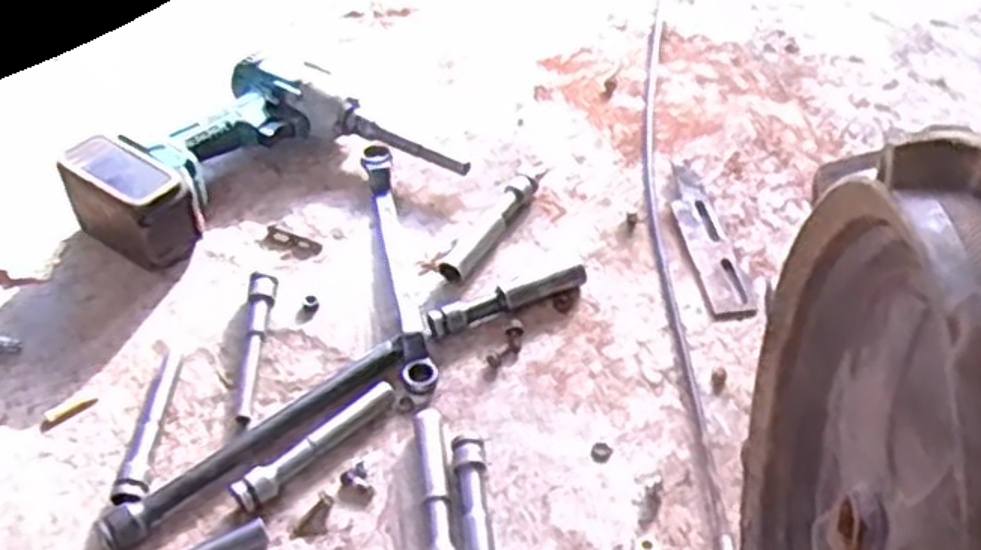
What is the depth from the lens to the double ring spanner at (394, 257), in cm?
76.7
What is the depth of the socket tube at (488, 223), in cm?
79.1
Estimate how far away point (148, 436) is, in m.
0.660
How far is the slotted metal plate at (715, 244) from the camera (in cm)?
79.5
